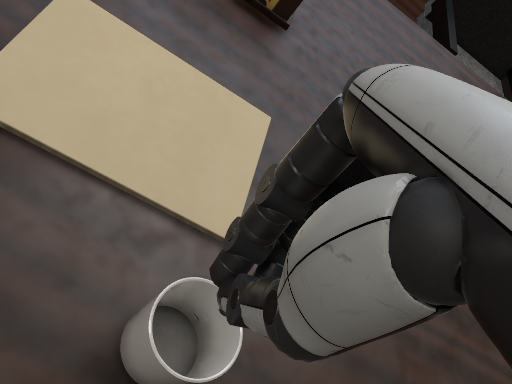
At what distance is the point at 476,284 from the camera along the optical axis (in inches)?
3.43

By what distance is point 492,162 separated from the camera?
9.0cm

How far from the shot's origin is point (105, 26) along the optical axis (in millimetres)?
585

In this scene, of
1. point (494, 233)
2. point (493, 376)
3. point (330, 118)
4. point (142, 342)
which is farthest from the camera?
point (493, 376)

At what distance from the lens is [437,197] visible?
0.10 meters

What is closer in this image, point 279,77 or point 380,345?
point 380,345

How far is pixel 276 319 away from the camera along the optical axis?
0.15 metres

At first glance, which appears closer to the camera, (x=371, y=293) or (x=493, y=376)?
(x=371, y=293)

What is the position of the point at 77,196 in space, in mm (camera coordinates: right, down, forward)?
(-197, 5, 472)

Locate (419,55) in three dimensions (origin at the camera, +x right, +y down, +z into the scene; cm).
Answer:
(42.7, -35.6, 111.9)

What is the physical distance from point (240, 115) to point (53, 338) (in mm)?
390

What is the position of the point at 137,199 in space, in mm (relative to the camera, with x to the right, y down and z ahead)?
(-141, 9, 508)

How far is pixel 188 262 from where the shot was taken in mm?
507

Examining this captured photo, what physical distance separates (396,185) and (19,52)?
0.53 metres

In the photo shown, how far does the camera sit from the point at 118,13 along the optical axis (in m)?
0.62

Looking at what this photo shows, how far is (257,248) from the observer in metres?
0.22

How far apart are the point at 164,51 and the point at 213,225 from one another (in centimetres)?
27.4

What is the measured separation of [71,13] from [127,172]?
0.785 ft

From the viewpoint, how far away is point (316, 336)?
132mm

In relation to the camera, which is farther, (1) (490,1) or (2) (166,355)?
(1) (490,1)

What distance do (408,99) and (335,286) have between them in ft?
0.19

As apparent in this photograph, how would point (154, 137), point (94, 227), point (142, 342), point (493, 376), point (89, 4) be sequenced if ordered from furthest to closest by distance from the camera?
point (493, 376), point (89, 4), point (154, 137), point (94, 227), point (142, 342)

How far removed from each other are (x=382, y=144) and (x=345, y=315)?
51mm
